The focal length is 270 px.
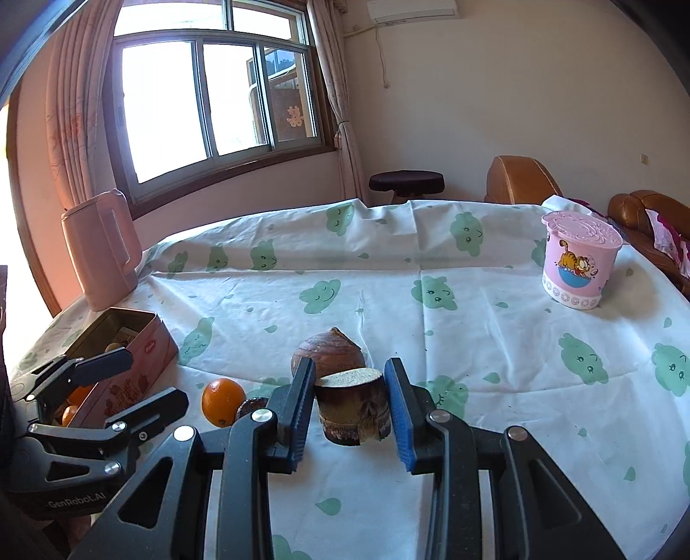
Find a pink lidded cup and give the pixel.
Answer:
(578, 262)

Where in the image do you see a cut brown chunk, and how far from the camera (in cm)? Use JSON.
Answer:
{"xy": [352, 405], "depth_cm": 10.1}

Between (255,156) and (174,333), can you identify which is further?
(255,156)

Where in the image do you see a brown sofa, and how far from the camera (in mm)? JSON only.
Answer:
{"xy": [517, 178], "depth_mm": 933}

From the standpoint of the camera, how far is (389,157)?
7.140 ft

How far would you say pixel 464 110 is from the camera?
1.64 meters

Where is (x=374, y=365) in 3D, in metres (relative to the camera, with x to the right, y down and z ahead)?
(0.020, 0.052, 0.197)

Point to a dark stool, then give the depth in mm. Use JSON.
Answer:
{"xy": [408, 181], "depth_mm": 1751}

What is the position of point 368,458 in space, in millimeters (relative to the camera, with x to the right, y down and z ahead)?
(12, 96, 137)

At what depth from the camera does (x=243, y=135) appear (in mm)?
1411

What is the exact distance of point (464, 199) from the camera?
6.828ft

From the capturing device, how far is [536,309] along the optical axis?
221mm

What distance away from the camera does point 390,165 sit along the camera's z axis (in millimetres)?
2222

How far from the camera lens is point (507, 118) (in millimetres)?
1499

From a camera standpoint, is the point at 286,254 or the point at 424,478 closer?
the point at 424,478

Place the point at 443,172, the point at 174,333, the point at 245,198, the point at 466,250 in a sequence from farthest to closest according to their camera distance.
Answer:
the point at 443,172
the point at 245,198
the point at 466,250
the point at 174,333

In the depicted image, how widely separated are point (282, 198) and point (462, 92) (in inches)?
68.43

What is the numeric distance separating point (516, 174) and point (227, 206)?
1.52m

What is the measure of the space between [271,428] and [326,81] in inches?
95.32

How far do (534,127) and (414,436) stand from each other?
8.079ft

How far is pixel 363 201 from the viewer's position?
2.29 meters
